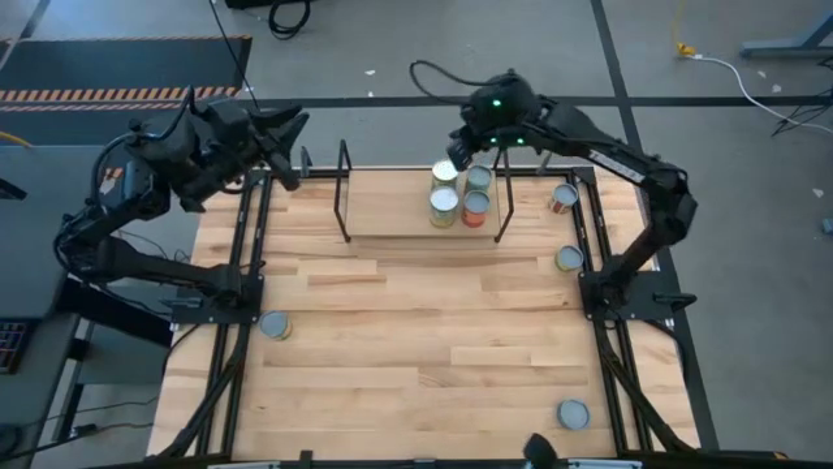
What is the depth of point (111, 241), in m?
0.72
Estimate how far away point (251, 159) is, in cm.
58.7
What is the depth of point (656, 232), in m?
0.70
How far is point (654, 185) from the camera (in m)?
0.65
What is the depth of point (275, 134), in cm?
58.0
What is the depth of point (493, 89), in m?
0.69
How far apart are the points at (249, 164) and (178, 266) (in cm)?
37.3
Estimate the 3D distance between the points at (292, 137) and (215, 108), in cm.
11.8
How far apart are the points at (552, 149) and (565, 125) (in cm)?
4.3
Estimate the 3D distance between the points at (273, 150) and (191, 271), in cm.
43.5
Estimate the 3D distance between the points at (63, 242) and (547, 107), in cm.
80.1
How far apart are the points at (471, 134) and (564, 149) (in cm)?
18.8
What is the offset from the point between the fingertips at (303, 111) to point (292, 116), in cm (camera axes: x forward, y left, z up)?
0.5, 1.9, -0.7
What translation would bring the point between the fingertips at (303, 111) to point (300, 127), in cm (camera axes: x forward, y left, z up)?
-0.9, 0.3, -2.6
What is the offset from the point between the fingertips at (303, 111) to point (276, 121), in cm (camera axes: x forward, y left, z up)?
-0.5, 4.0, -1.7
